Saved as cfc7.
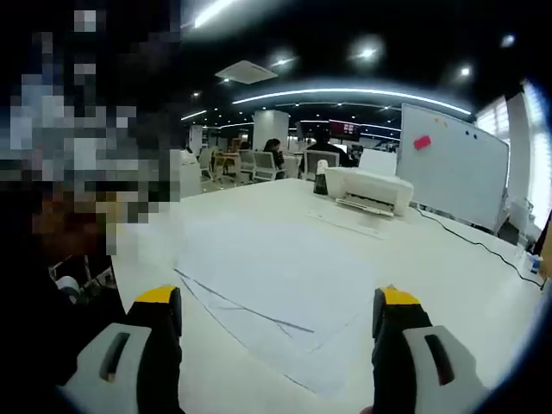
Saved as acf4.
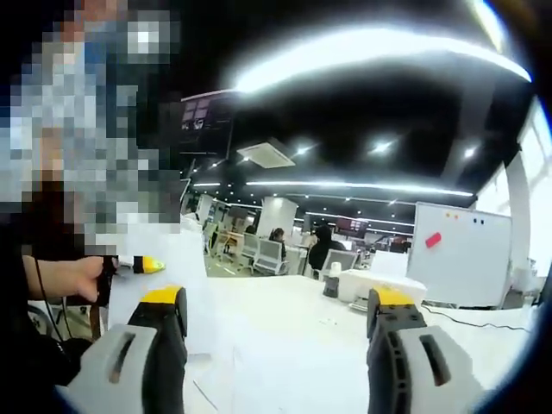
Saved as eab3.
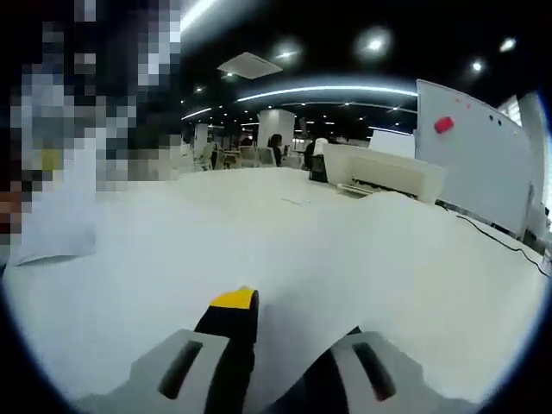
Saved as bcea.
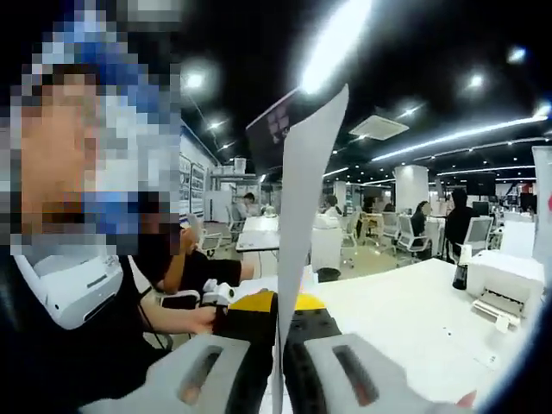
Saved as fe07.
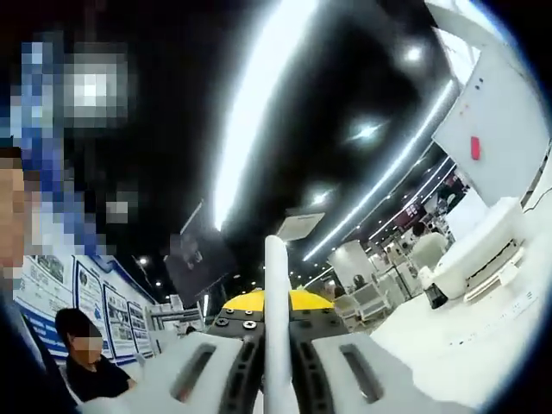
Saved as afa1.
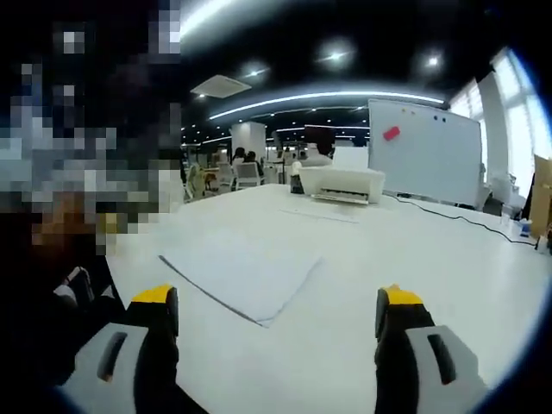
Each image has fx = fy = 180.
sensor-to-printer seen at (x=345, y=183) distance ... 81 cm
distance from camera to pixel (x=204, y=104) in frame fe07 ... 151 cm
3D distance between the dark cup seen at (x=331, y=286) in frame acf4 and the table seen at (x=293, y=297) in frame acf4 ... 23 cm
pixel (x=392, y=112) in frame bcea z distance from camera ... 228 cm
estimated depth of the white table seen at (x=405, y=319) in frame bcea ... 35 cm
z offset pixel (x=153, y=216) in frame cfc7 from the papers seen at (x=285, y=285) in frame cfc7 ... 21 cm
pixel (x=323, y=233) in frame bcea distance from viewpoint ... 204 cm
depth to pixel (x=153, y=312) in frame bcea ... 33 cm
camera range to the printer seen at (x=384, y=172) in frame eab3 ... 50 cm
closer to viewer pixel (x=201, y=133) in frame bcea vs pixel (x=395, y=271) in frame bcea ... pixel (x=395, y=271) in frame bcea
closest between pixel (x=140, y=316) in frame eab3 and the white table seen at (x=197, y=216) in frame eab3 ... pixel (x=140, y=316) in frame eab3
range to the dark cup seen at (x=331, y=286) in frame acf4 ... 81 cm
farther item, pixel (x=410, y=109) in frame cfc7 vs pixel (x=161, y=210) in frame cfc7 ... pixel (x=410, y=109) in frame cfc7
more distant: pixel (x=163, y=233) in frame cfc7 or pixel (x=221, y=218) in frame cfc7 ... pixel (x=221, y=218) in frame cfc7
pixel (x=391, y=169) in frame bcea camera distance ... 504 cm
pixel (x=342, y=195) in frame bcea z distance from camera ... 509 cm
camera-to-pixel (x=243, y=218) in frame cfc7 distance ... 55 cm
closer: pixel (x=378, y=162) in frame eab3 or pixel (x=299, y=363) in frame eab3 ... pixel (x=299, y=363) in frame eab3
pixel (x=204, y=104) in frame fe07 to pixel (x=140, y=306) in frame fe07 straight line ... 406 cm
